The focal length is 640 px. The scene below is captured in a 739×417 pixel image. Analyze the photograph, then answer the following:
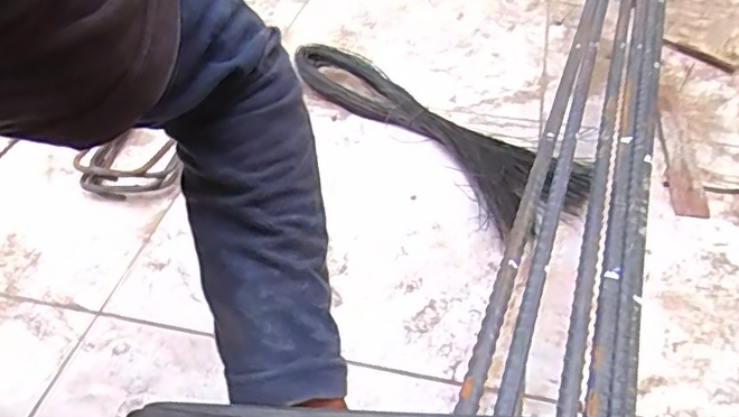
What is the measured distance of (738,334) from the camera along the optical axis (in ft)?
1.921

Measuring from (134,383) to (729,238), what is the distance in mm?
609

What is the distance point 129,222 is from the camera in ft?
2.342

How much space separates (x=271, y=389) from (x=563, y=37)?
841mm

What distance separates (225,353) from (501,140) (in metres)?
0.536

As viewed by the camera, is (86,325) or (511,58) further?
(511,58)

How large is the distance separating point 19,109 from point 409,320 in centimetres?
42.3

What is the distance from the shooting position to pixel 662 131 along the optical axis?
807mm

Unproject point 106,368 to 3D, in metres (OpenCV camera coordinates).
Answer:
(-0.235, 0.143, 0.571)

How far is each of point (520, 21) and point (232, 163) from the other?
831 millimetres

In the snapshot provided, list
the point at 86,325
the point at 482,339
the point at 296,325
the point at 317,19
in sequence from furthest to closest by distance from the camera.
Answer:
1. the point at 317,19
2. the point at 86,325
3. the point at 482,339
4. the point at 296,325

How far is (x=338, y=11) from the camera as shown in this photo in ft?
3.649

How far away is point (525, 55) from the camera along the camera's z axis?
95.8cm

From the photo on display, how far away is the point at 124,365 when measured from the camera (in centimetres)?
57.1

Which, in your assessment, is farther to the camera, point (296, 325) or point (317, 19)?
point (317, 19)

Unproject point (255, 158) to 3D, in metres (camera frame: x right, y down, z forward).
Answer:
(-0.058, -0.025, 0.325)

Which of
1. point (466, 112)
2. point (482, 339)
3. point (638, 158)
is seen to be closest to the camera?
point (482, 339)

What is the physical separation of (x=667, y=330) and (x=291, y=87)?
43.6 cm

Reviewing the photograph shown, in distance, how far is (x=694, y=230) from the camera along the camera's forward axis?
68.2cm

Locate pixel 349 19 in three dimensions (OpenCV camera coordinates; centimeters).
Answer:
(-3.3, -31.8, 107.6)

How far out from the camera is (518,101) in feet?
2.842

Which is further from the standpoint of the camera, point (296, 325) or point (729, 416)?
point (729, 416)

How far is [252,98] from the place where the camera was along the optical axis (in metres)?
0.322
